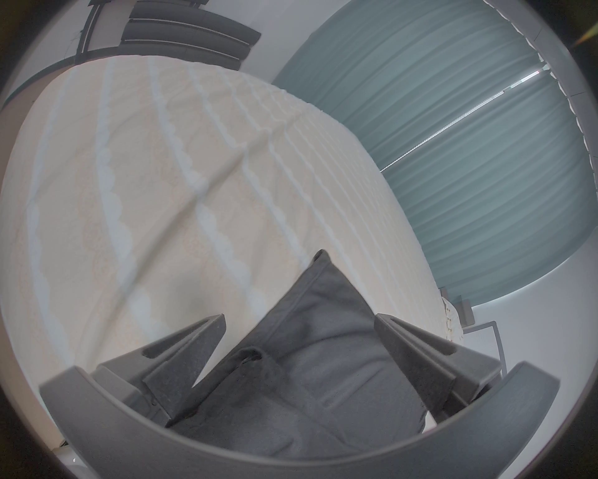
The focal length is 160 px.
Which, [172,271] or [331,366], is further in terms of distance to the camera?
[331,366]

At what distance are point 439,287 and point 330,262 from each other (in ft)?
6.095

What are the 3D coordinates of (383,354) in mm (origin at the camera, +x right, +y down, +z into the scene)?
(141, 189, 214)

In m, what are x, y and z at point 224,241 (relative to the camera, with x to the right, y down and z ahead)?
(-0.065, 0.001, 0.137)

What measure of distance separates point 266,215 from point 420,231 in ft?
5.118

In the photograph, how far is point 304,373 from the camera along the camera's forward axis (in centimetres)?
12.6

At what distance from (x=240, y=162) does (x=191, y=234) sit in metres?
0.110

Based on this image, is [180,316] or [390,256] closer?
[180,316]

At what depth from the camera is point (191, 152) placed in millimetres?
145

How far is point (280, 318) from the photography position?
139 mm

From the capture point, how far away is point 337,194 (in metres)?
0.329

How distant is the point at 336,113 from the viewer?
1.287 metres

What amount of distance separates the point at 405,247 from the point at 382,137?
110.5 centimetres

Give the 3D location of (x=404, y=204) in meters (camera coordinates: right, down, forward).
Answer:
(0.943, -0.306, 1.252)

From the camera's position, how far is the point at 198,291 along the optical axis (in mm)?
108

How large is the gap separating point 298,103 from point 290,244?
547 millimetres

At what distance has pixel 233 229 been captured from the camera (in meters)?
0.146

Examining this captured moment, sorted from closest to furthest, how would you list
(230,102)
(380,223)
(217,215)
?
(217,215), (230,102), (380,223)

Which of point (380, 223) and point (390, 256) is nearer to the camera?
point (390, 256)

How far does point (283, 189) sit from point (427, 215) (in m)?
1.490

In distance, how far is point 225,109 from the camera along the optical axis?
0.212 m

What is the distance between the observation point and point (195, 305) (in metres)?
0.102

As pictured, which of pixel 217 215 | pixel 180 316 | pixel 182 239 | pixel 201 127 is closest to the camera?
pixel 180 316
